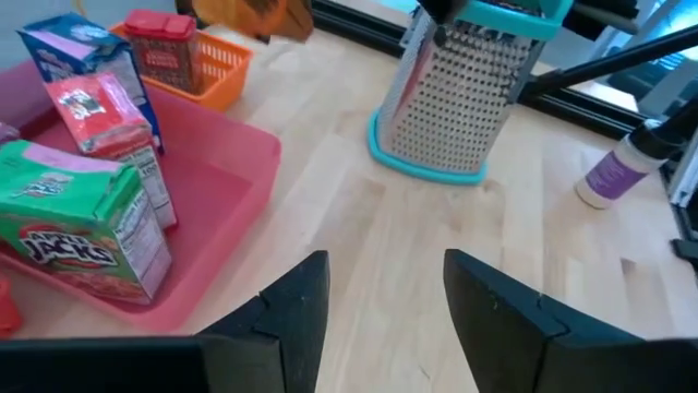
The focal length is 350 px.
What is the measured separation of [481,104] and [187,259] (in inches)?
12.55

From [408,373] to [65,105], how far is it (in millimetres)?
308

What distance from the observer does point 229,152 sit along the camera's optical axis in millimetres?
351

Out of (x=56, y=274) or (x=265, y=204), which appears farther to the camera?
(x=265, y=204)

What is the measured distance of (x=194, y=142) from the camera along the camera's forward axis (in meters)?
0.36

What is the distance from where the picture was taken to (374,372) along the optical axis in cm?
27.8

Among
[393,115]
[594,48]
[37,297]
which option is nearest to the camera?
[37,297]

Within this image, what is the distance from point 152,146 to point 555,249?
1.336ft

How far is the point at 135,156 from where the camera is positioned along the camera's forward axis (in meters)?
0.24

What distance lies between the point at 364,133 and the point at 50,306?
0.35m

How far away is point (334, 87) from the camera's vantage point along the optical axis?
50.2 centimetres

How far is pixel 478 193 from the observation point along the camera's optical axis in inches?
16.73

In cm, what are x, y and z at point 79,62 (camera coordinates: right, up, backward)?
(-20.0, 10.0, -25.6)

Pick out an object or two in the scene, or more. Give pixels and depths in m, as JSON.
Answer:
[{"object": "green box", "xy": [83, 236], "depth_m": 0.205}, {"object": "red box", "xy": [97, 115], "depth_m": 0.222}, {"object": "blue box", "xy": [67, 49], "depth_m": 0.258}]

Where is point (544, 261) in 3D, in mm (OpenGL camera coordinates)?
(209, -67, -381)

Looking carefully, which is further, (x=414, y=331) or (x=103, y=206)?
(x=414, y=331)

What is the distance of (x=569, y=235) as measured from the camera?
16.26 inches

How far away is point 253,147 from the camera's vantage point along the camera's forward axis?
1.103 ft
